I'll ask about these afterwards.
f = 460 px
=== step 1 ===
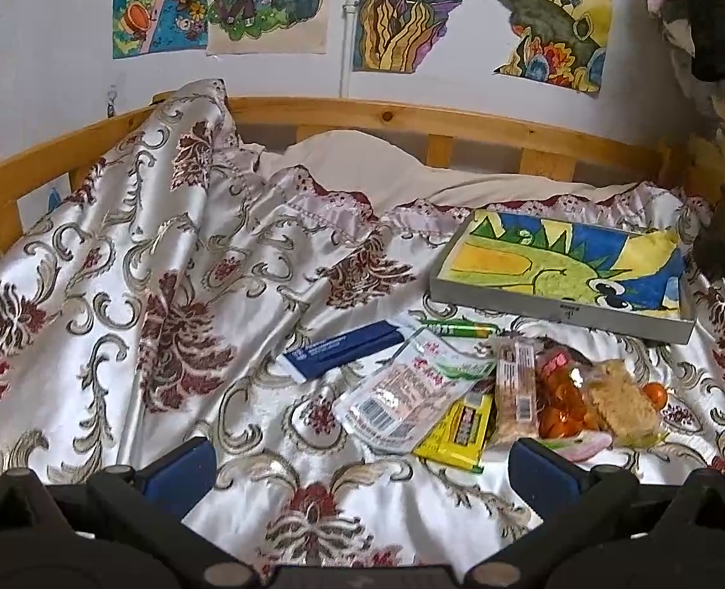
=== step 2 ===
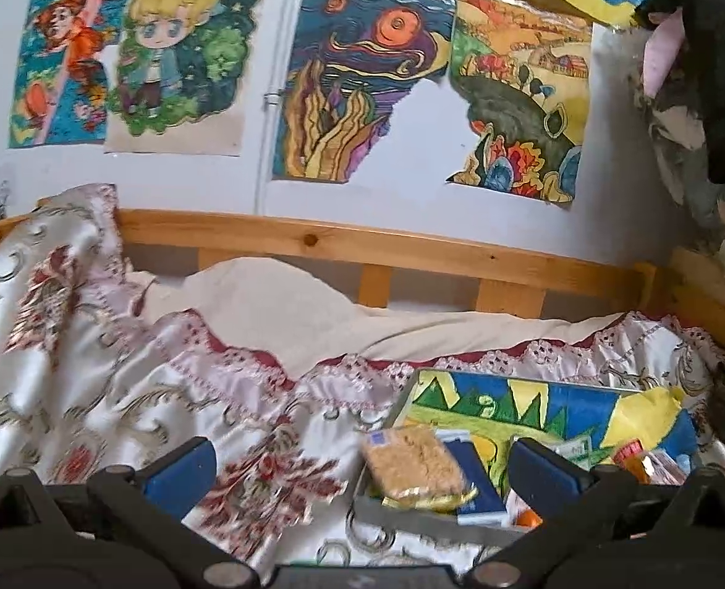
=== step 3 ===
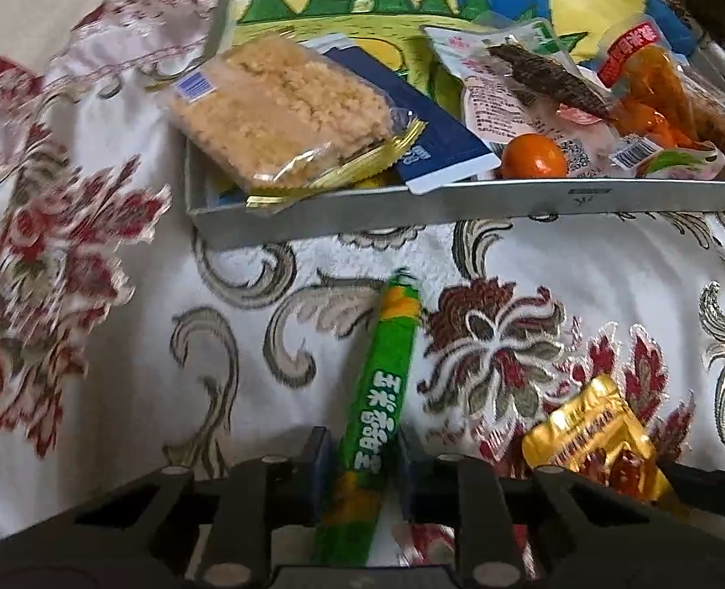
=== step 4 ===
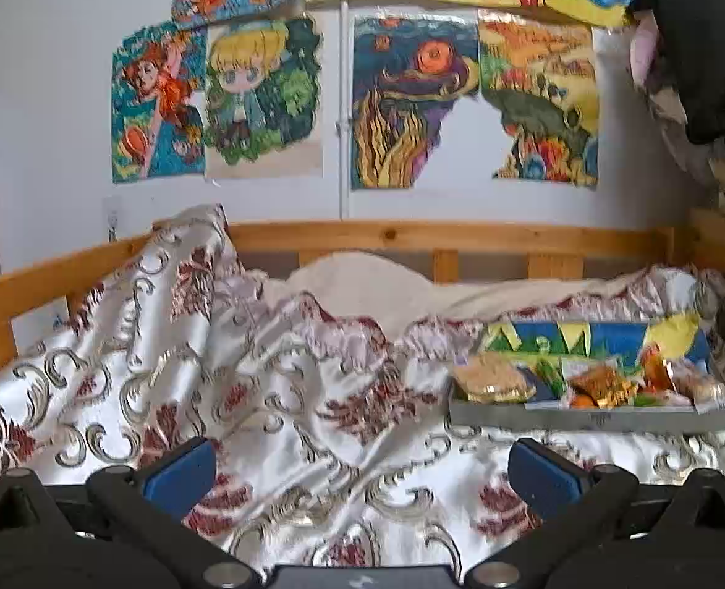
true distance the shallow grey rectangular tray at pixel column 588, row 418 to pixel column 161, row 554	49.7 cm
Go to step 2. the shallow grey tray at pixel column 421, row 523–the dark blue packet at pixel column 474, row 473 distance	7.4 cm
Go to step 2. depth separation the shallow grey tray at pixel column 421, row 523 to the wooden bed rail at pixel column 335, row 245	33.6 cm
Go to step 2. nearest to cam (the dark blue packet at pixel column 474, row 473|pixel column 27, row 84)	the dark blue packet at pixel column 474, row 473
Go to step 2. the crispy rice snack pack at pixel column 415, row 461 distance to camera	39.6 cm
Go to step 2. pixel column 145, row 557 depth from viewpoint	5.7 cm
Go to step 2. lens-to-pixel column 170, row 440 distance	39.9 cm
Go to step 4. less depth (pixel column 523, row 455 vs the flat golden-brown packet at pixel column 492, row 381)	pixel column 523, row 455
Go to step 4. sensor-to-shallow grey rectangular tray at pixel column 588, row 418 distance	45.6 cm
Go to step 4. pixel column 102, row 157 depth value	93.2 cm
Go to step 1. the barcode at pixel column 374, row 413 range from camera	39.9 cm
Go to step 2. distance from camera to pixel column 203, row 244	68.6 cm
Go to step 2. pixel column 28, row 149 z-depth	67.8 cm
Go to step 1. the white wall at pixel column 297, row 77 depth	86.9 cm
